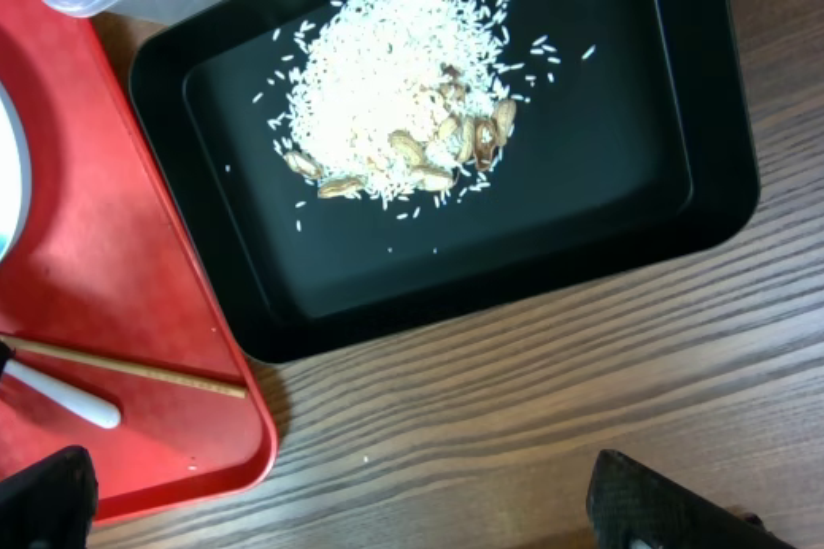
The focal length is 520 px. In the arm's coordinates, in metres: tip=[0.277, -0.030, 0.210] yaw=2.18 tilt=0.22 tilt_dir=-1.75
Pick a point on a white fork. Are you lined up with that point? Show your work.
White fork: pixel (83, 403)
Where the gripper would land: (402, 245)
Error right in the picture ≈ -0.224 m
Error up in the picture ≈ -0.123 m
Picture right, in the arm's axes = (cos(yaw), sin(yaw)) = (cos(2.18), sin(2.18)) = (-0.572, 0.820)
Picture up, in the arm's axes = (-sin(yaw), cos(yaw)) = (-0.820, -0.572)
Move = error right · picture right + error up · picture up = -0.224 · (-0.572, 0.820) + (-0.123) · (-0.820, -0.572) = (0.229, -0.113) m
New position = tip + move = (0.277, -0.030) + (0.229, -0.113) = (0.506, -0.143) m
Length of the move = √(0.229² + (-0.113)²) = 0.255 m
Lined up (within 0.02 m)? 0.255 ≥ 0.02, so no
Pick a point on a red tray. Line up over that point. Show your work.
Red tray: pixel (97, 287)
Where the gripper would land: (402, 245)
Error right in the picture ≈ -0.205 m
Error up in the picture ≈ -0.037 m
Picture right, in the arm's axes = (cos(yaw), sin(yaw)) = (cos(2.18), sin(2.18)) = (-0.572, 0.820)
Picture up, in the arm's axes = (-sin(yaw), cos(yaw)) = (-0.820, -0.572)
Move = error right · picture right + error up · picture up = -0.205 · (-0.572, 0.820) + (-0.037) · (-0.820, -0.572) = (0.148, -0.147) m
New position = tip + move = (0.277, -0.030) + (0.148, -0.147) = (0.425, -0.177) m
Length of the move = √(0.148² + (-0.147)²) = 0.209 m
Lined up to begin with (within 0.02 m)? 0.209 ≥ 0.02, so no
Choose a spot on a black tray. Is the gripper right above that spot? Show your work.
Black tray: pixel (623, 191)
Where the gripper would land: (402, 245)
Error right in the picture ≈ 0.116 m
Error up in the picture ≈ 0.034 m
Picture right, in the arm's axes = (cos(yaw), sin(yaw)) = (cos(2.18), sin(2.18)) = (-0.572, 0.820)
Picture up, in the arm's axes = (-sin(yaw), cos(yaw)) = (-0.820, -0.572)
Move = error right · picture right + error up · picture up = 0.116 · (-0.572, 0.820) + 0.034 · (-0.820, -0.572) = (-0.094, 0.076) m
New position = tip + move = (0.277, -0.030) + (-0.094, 0.076) = (0.183, 0.046) m
Length of the move = √((-0.094)² + 0.076²) = 0.121 m
Lined up (within 0.02 m)? 0.121 ≥ 0.02, so no
